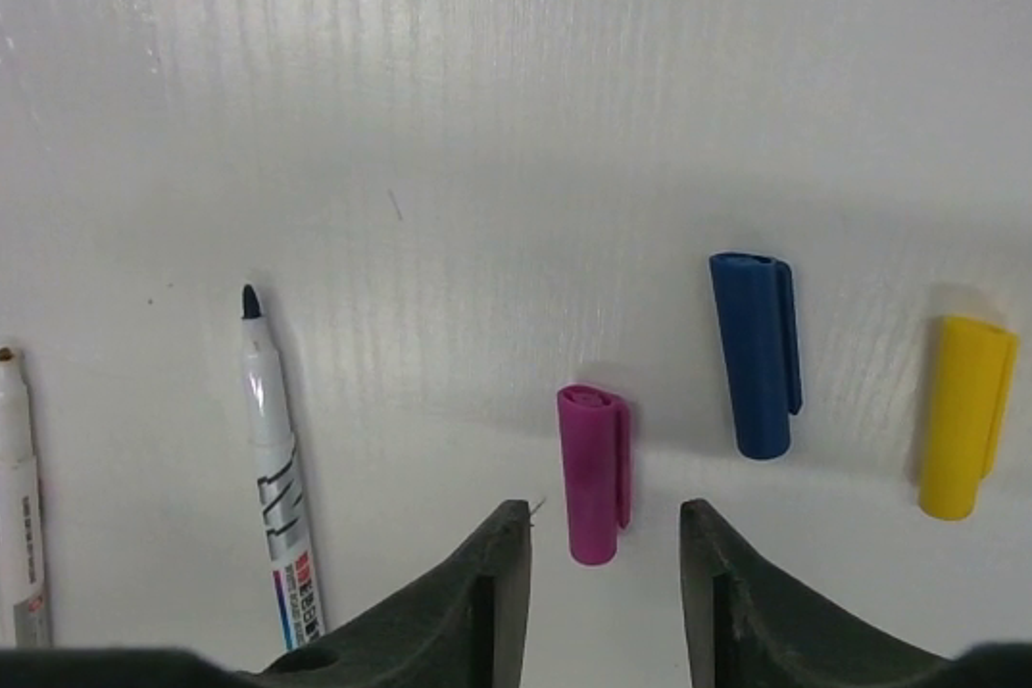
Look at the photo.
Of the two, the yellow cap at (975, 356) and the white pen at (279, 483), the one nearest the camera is the yellow cap.
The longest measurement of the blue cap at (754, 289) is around 4 centimetres.
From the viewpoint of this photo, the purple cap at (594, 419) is 15 centimetres away.
